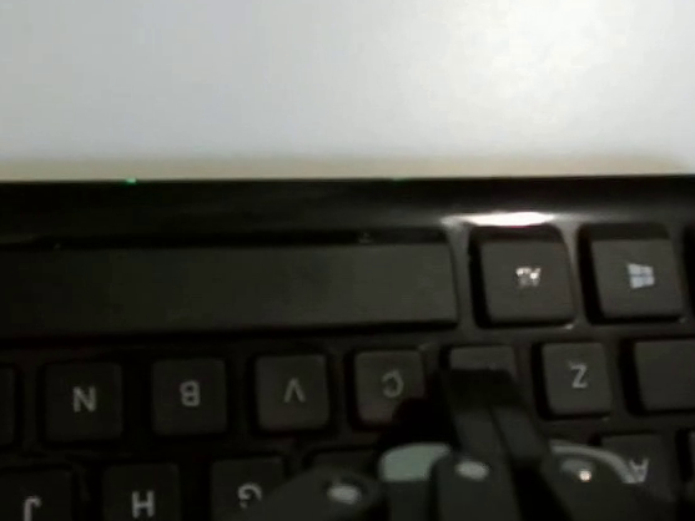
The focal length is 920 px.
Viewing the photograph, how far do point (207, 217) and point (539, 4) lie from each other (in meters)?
0.097

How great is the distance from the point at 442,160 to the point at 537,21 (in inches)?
1.64

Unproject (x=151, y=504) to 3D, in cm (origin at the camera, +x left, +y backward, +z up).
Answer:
(3.6, -16.1, -4.4)

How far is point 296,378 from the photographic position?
0.173 meters

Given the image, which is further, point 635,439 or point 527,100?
point 527,100

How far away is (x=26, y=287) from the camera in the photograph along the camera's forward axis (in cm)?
16.9

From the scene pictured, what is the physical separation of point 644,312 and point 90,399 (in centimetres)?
11.1

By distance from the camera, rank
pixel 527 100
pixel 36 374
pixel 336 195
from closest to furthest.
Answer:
pixel 36 374
pixel 336 195
pixel 527 100

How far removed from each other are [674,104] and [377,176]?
0.239 ft

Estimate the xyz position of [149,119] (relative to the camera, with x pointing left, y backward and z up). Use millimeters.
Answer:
(43, -198, 30)

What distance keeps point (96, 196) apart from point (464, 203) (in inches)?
2.93

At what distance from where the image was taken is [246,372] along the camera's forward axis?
17.3 cm

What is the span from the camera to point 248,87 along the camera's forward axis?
0.204m

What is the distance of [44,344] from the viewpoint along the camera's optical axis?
0.551 feet

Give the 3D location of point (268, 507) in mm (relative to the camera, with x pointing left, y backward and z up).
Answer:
(10, -115, -32)

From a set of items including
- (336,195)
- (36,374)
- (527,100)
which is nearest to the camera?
(36,374)

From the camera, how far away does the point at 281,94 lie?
205 mm

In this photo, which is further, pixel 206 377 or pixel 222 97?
pixel 222 97

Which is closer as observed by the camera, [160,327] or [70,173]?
[160,327]

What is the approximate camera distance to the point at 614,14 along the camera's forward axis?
224 millimetres

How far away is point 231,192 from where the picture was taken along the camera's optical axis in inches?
7.24

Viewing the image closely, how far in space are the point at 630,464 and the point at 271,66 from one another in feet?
0.371

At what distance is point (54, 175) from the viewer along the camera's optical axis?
19.2cm
